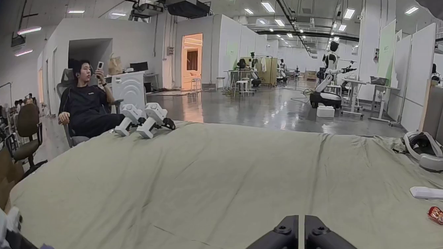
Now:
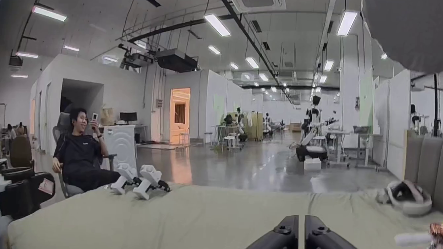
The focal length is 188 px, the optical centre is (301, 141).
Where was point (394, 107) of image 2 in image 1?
[414, 63]
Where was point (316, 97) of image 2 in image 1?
[334, 43]
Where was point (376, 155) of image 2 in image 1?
[390, 110]
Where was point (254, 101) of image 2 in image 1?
[269, 47]
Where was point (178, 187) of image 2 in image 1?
[184, 124]
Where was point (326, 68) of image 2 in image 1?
[346, 16]
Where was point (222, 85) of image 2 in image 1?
[236, 30]
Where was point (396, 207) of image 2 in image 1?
[413, 158]
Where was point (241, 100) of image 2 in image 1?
[255, 45]
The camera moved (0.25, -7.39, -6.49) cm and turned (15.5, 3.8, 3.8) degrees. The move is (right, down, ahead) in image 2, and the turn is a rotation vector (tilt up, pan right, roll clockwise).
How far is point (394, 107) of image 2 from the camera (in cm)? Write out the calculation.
Match in image 1: (414, 63)
Lens distortion: too large to triangulate
Estimated depth ~ 303.3 cm
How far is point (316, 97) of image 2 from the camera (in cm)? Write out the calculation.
Match in image 1: (334, 43)
Lens distortion: too large to triangulate
Estimated depth ~ 436.3 cm
